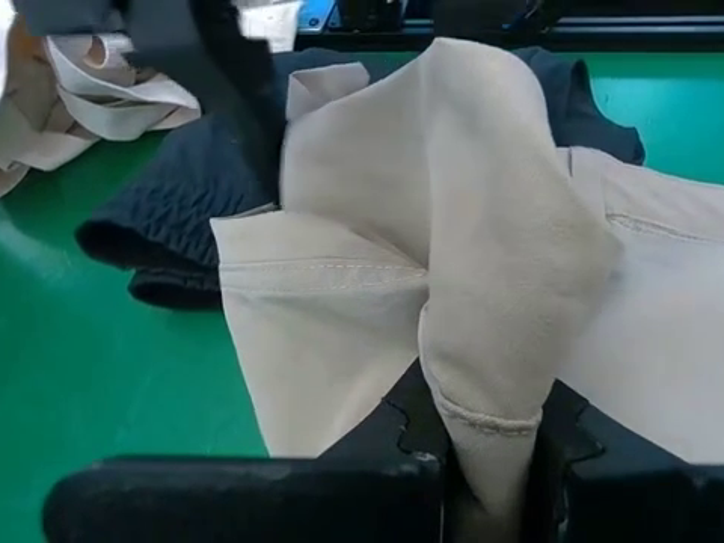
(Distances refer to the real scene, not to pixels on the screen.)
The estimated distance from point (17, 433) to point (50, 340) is 2.3 in.
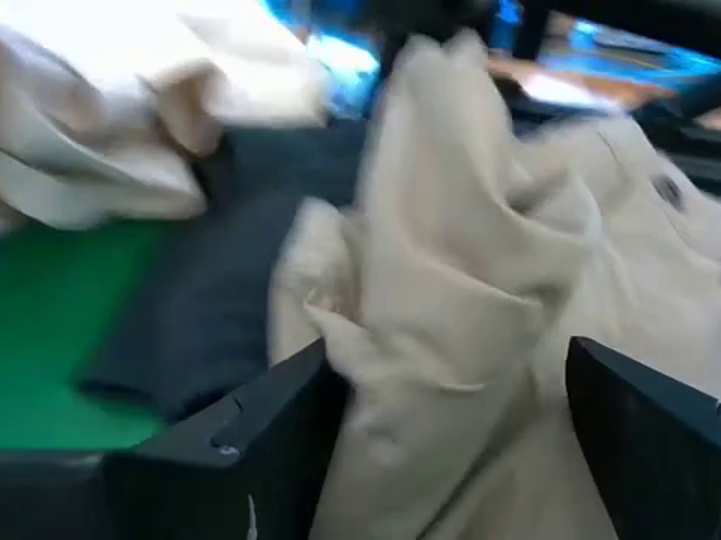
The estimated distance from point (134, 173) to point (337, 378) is 7.3 in.
